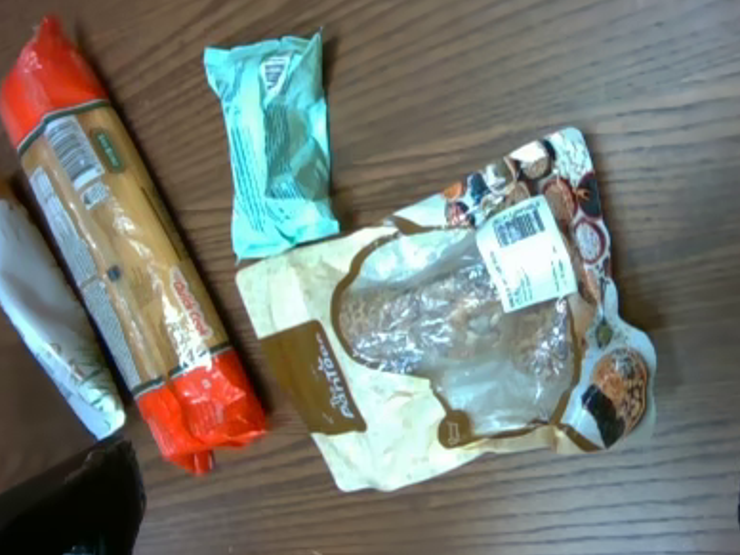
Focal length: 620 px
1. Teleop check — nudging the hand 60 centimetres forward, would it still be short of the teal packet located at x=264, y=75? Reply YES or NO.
NO
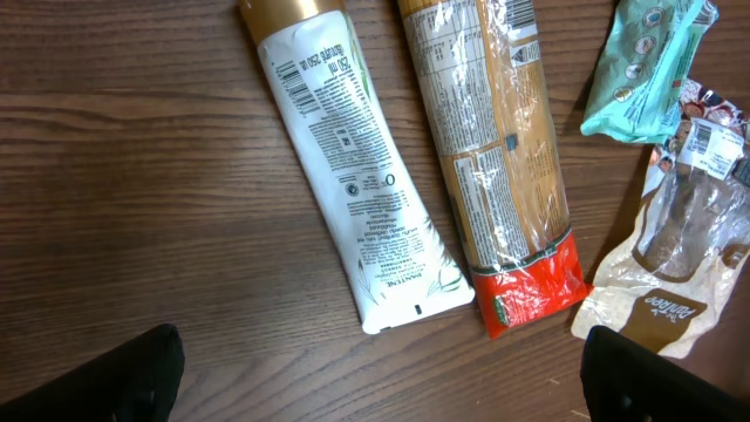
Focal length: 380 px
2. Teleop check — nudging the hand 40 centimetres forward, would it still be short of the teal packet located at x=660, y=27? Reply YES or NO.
NO
